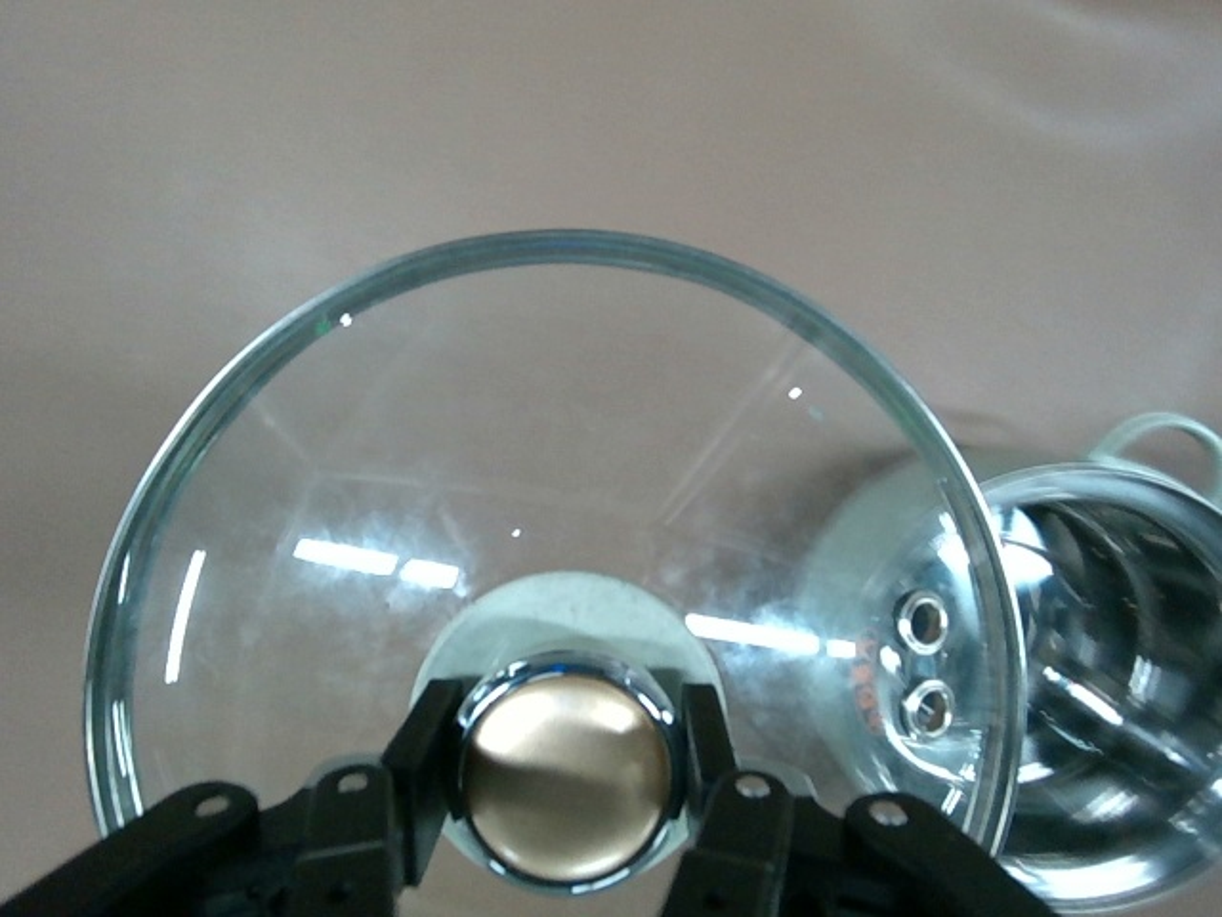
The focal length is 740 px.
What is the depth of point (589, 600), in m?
0.169
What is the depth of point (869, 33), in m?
0.485
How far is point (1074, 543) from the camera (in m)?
0.470
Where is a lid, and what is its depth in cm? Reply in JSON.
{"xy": [325, 507], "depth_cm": 23.6}
